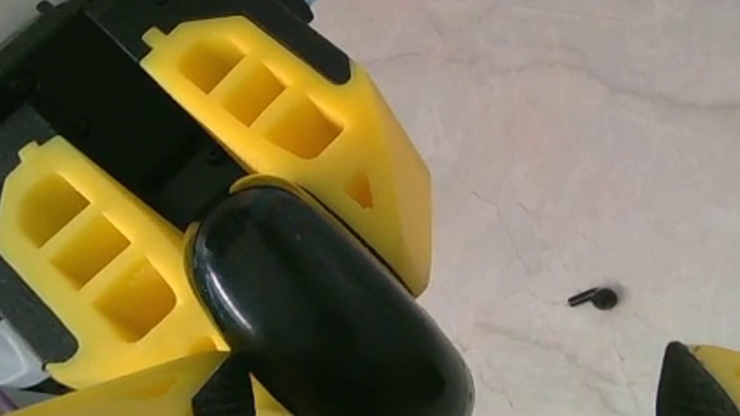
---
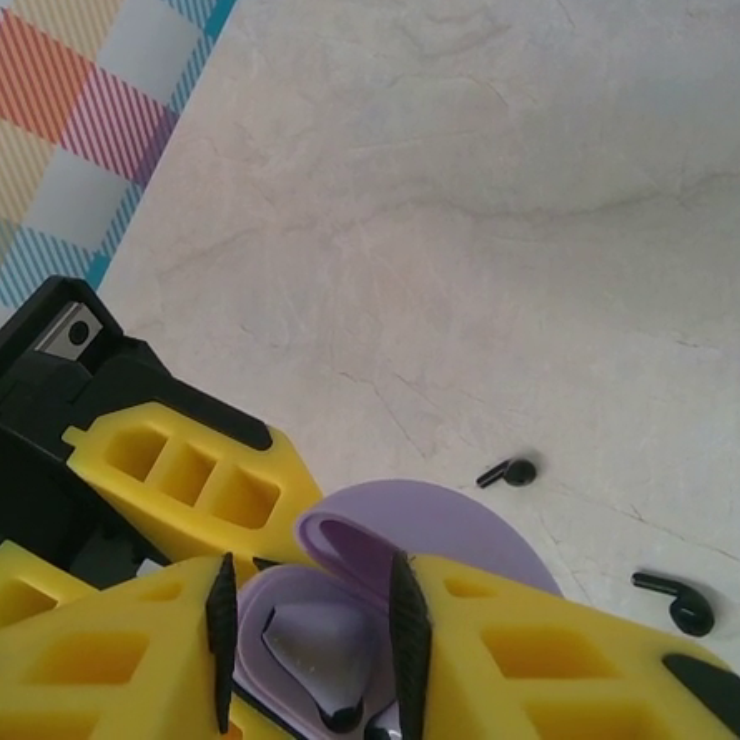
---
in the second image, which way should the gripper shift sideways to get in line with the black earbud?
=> Right
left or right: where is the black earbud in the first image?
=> Right
